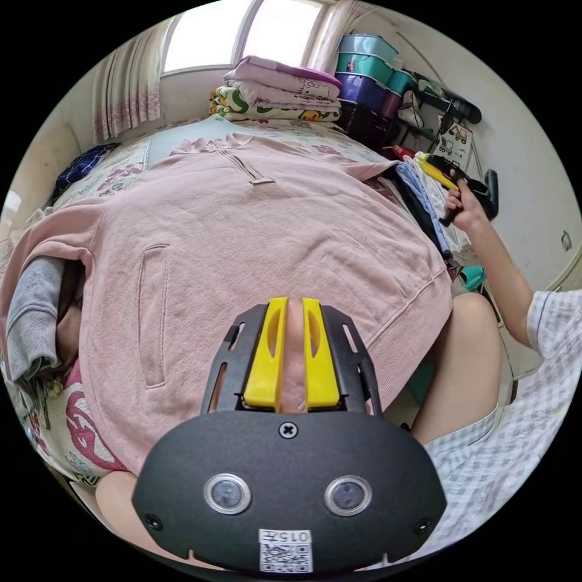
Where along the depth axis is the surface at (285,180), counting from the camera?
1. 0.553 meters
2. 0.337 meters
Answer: 2.
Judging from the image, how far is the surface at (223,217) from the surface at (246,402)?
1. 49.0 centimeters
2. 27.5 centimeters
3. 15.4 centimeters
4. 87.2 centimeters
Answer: 2.
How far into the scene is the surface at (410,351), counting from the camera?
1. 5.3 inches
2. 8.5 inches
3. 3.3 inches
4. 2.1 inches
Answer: 2.
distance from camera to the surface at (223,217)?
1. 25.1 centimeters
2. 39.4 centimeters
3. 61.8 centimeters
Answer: 1.
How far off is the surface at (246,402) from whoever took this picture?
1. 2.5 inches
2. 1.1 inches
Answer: 1.
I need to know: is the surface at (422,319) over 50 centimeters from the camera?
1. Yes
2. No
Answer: 2.
